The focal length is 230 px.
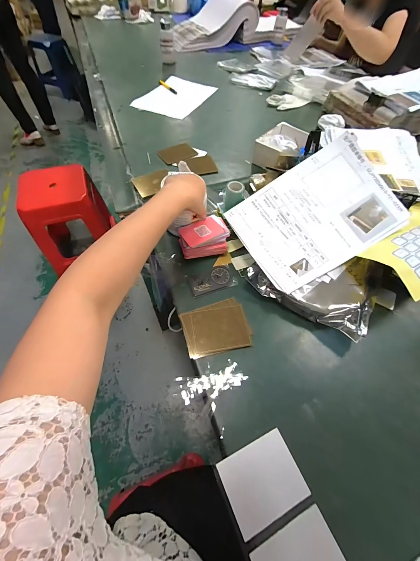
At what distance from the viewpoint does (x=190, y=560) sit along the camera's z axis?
1.072ft

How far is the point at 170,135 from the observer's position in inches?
31.24

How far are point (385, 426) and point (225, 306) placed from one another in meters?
0.31

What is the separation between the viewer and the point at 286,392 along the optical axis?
0.37m

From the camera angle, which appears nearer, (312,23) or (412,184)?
(412,184)

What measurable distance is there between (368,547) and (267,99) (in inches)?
44.29

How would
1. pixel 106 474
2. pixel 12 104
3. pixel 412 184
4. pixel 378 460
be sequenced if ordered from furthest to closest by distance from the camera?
1. pixel 12 104
2. pixel 106 474
3. pixel 412 184
4. pixel 378 460

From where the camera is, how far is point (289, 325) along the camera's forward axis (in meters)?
0.42

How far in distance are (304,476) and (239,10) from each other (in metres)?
1.72

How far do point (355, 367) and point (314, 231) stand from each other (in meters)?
0.25

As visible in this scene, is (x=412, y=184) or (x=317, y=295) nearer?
(x=317, y=295)

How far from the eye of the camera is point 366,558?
268 millimetres

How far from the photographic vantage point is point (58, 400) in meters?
0.17

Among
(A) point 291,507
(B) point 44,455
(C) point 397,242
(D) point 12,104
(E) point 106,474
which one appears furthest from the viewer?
(D) point 12,104

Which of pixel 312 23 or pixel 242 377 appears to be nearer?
pixel 242 377

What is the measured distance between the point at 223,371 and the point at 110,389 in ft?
2.81

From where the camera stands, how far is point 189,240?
0.46 metres

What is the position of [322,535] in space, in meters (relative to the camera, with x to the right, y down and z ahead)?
(0.137, 0.310, 0.280)

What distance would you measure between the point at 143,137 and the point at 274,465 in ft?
3.08

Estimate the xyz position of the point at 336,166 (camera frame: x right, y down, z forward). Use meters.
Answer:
(0.252, -0.228, 0.460)

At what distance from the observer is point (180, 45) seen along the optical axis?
1132 millimetres

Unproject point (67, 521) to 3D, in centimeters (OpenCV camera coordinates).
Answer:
(-8.3, 14.0, 13.4)

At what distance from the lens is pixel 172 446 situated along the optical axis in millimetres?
910
